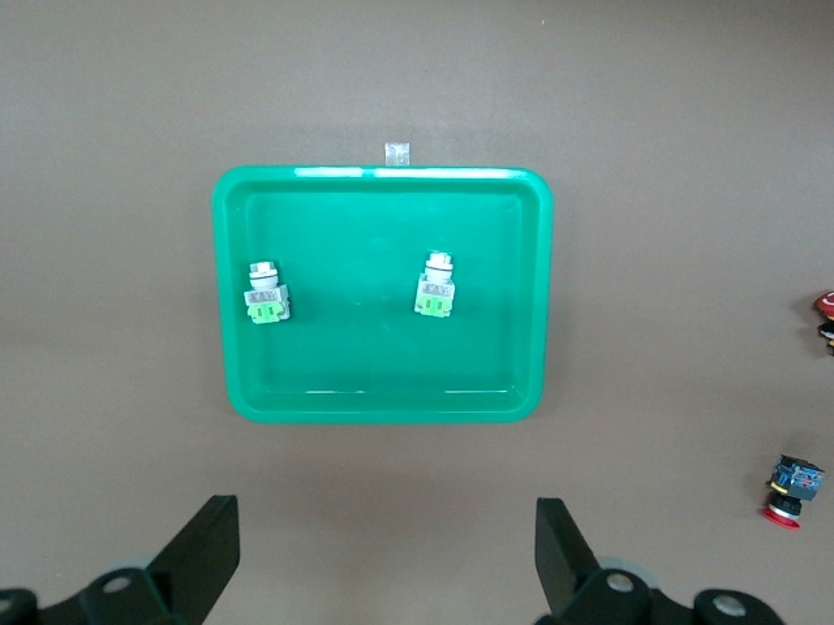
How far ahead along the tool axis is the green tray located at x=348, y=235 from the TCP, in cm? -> 37.1
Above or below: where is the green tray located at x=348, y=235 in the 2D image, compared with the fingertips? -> above
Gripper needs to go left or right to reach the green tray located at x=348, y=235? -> left
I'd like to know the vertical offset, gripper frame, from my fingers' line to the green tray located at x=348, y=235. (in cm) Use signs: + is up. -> +11.6
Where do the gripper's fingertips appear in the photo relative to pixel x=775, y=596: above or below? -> above
